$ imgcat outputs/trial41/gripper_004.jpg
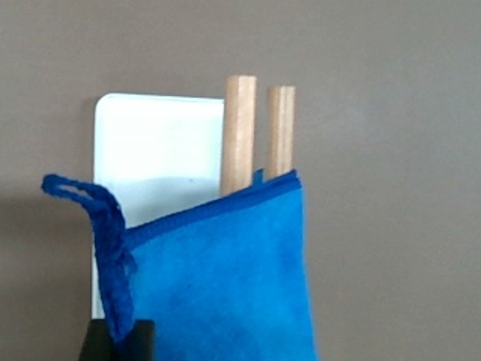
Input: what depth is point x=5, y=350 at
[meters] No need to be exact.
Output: Close to 0.36 meters.
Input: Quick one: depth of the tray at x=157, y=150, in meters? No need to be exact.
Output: 0.39 meters.
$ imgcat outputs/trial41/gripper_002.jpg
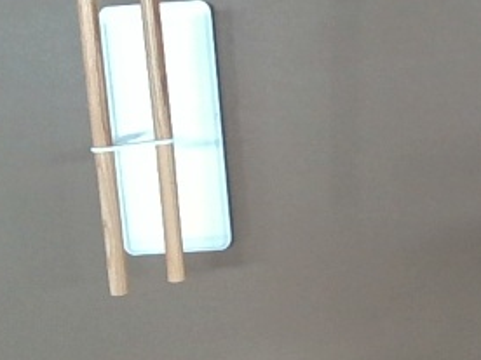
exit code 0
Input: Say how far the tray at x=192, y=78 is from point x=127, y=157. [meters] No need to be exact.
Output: ~0.10 meters
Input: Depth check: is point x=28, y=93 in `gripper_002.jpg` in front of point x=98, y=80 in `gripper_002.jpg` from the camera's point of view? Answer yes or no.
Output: No.
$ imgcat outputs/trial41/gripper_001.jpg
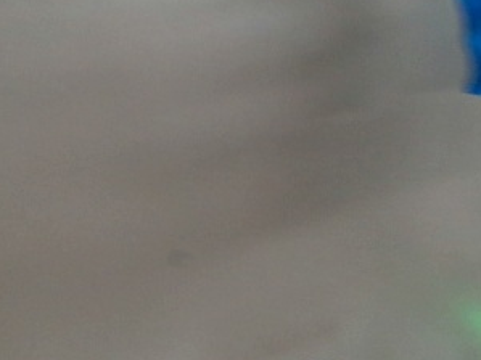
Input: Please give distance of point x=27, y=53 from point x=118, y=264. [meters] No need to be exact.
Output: Roughly 0.25 meters.
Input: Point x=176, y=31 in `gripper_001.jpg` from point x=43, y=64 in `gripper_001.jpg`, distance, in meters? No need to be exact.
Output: Around 0.15 meters.
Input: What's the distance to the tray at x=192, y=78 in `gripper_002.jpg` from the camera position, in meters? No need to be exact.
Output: 0.65 meters or so.
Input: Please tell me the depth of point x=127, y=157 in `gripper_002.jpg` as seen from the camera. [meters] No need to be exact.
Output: Estimated at 0.63 meters.
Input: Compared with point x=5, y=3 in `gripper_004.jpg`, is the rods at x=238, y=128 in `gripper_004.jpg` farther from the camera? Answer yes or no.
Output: No.
